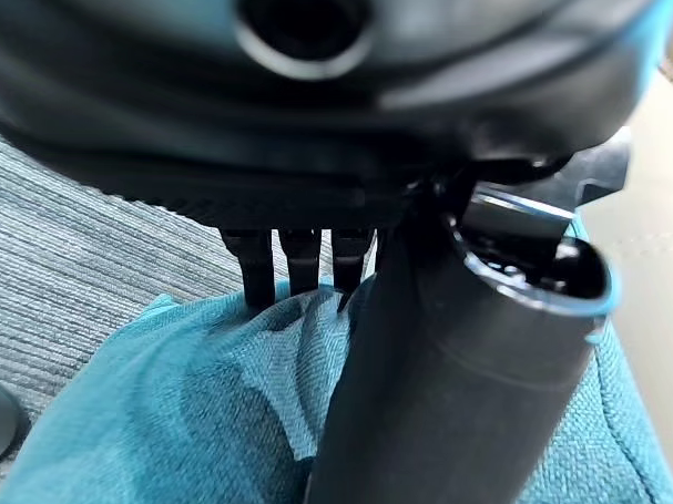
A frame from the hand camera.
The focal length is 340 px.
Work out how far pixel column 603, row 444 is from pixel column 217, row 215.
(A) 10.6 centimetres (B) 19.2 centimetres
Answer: A
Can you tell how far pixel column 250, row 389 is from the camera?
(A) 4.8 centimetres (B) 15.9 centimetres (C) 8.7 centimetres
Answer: C
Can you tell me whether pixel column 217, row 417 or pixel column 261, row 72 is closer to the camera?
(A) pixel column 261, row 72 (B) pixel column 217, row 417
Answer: A
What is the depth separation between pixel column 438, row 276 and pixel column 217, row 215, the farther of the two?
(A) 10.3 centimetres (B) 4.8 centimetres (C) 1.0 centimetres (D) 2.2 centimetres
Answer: D
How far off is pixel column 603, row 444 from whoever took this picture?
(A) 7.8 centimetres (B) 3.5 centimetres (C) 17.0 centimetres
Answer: A
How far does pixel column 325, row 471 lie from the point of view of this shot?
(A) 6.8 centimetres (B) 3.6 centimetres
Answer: A
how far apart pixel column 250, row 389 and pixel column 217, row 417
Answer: 1.0 centimetres
